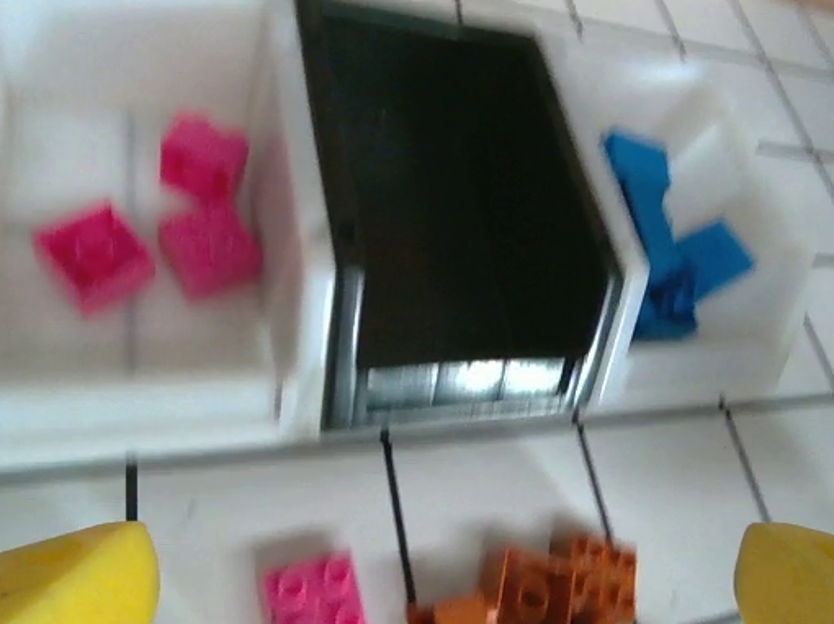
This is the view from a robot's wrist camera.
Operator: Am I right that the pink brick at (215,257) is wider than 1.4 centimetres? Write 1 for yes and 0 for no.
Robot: 1
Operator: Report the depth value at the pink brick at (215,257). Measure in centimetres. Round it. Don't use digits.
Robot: twenty-six centimetres
